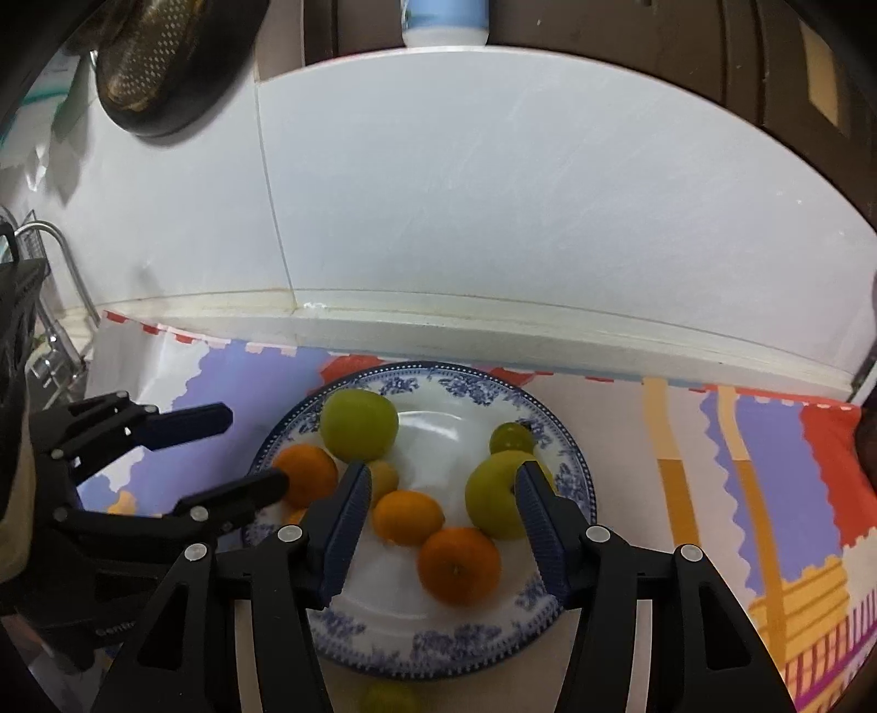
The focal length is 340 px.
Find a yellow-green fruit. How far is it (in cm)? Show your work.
Position in the image: (357, 422)
Endpoints: (319, 425), (398, 425)
Size in pixels = 398 - 319 = 79 px
True size: about 4.8 cm
Distance from the camera = focal length * true size / size in pixels = 340 * 4.8 / 79 = 20.7 cm
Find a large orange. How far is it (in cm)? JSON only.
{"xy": [458, 562], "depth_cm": 13.6}
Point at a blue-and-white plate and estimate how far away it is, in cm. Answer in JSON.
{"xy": [382, 627], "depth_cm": 13.5}
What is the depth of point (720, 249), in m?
0.18
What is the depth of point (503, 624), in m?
0.13
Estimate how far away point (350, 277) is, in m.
0.26
